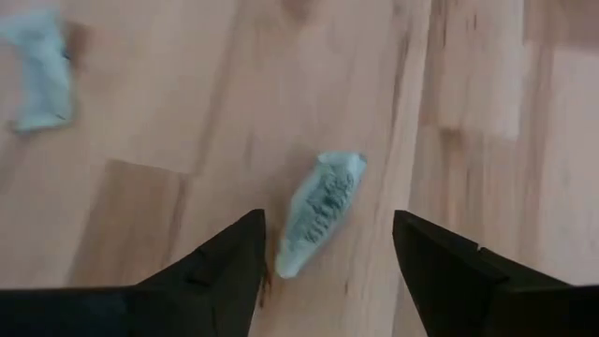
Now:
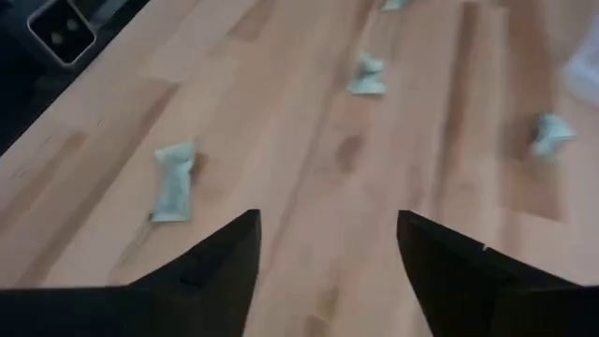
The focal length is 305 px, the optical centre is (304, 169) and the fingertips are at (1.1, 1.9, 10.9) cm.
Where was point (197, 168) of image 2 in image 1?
[76, 46]
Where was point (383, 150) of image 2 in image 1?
out of view
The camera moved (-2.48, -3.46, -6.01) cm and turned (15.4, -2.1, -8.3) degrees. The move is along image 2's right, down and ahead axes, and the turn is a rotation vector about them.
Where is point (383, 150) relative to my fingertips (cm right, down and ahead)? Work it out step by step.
Same point in image 1: out of view, so can't triangulate
Depth by eye ≈ 23.9 cm
Right of the camera = (x − centre x) × depth ÷ focal length = (383 − 304) × 23.9 ÷ 305 = 6.2 cm
Down from the camera = (y − centre y) × depth ÷ focal length = (150 − 169) × 23.9 ÷ 305 = -1.5 cm
From the fingertips = (right, down, depth) − fingertips = (6.2, -1.5, 23.9) − (1.1, 1.9, 10.9) = (5.1, -3.4, 13.0) cm
Is that point where the fingertips would close? no
